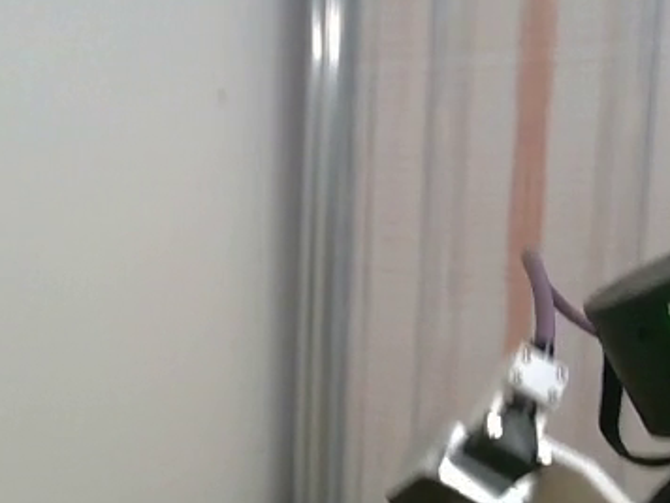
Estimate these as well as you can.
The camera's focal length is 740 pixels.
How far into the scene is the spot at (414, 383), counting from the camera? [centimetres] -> Estimated at 84.4 cm.
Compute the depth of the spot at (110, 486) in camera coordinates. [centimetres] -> Its depth is about 74.4 cm.
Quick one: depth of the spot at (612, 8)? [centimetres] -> Roughly 72.0 cm from the viewpoint.
